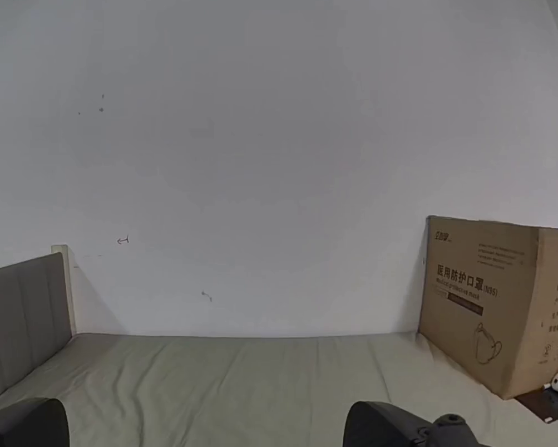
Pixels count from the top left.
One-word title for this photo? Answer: Bedroom
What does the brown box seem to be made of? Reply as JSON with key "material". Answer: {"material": "cardboard"}
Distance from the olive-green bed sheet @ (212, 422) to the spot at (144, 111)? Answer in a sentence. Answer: It comes to 1.097 m.
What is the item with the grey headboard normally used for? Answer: Sleeping on
